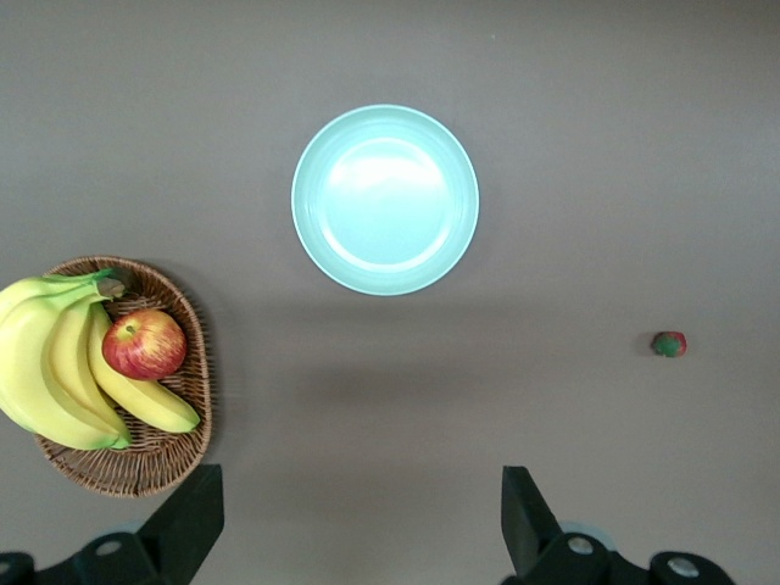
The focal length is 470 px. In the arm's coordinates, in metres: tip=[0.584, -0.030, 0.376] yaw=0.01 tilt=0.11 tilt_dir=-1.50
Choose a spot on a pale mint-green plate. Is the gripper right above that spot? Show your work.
Pale mint-green plate: at (385, 191)
Spot straight below the gripper: (382, 290)
Offset right in the image ≈ 0.006 m
Offset up in the image ≈ 0.107 m
Image right, in the arm's axes = (cos(yaw), sin(yaw)) = (cos(0.01), sin(0.01)) = (1.000, 0.010)
Image up, in the arm's axes = (-sin(yaw), cos(yaw)) = (-0.010, 1.000)
Move = offset right × image right + offset up × image up = 0.006 × (1.000, 0.010) + 0.107 × (-0.010, 1.000) = (0.005, 0.107) m
Goal = tip + move = (0.584, -0.030) + (0.005, 0.107) = (0.589, 0.077) m
Length of the move = √(0.005² + 0.107²) = 0.107 m
Lined up (within 0.02 m)? 0.107 ≥ 0.02, so no
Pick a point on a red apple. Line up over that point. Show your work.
Red apple: at (144, 346)
Spot straight below the gripper: (382, 290)
Offset right in the image ≈ -0.241 m
Offset up in the image ≈ -0.042 m
Image right, in the arm's axes = (cos(yaw), sin(yaw)) = (cos(0.01), sin(0.01)) = (1.000, 0.010)
Image up, in the arm's axes = (-sin(yaw), cos(yaw)) = (-0.010, 1.000)
Move = offset right × image right + offset up × image up = -0.241 × (1.000, 0.010) + (-0.042) × (-0.010, 1.000) = (-0.241, -0.044) m
Goal = tip + move = (0.584, -0.030) + (-0.241, -0.044) = (0.343, -0.074) m
Length of the move = √((-0.241)² + (-0.044)²) = 0.245 m
Lined up before moving (within 0.02 m)? 0.245 ≥ 0.02, so no
